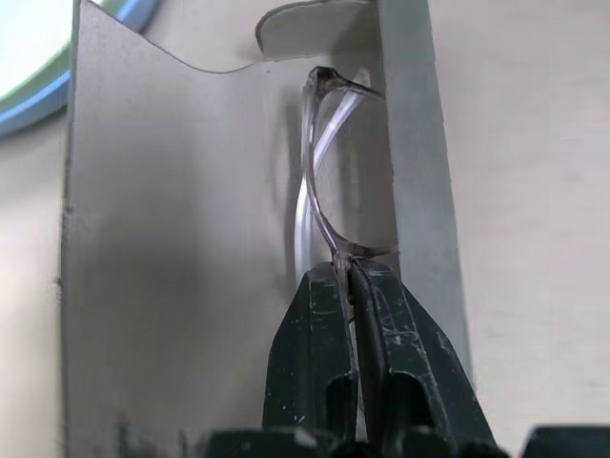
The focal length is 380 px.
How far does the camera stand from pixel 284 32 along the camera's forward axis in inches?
5.53

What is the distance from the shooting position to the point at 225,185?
0.142 meters

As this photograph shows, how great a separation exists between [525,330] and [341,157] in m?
0.091

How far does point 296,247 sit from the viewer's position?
13.2cm

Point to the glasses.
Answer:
(308, 129)

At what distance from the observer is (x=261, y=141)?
0.147 metres

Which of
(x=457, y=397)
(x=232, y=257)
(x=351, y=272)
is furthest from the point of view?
(x=232, y=257)

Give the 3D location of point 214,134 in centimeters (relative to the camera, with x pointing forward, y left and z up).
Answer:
(14.4, 3.5, 3.7)

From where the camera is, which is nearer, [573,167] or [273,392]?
[273,392]

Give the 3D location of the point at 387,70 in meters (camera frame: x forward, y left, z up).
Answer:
(0.122, -0.026, 0.052)

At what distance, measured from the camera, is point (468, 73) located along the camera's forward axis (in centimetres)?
14.5

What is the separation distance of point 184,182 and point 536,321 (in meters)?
0.136

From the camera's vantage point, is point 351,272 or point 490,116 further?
point 490,116

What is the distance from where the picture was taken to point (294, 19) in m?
0.136

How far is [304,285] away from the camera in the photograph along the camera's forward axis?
0.270 ft

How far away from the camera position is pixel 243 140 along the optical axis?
14.6 centimetres

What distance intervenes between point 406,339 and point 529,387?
0.101 metres

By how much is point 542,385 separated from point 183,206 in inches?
5.64
